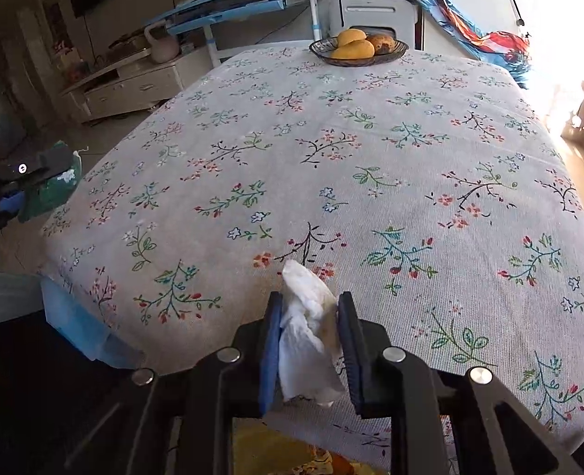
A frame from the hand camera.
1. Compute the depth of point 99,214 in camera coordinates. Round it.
Around 0.21 m.
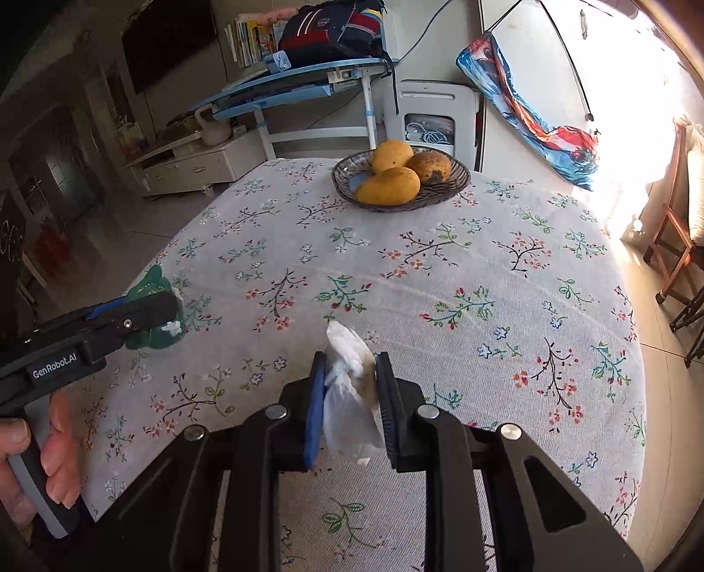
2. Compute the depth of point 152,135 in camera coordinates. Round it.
Around 1.66 m.
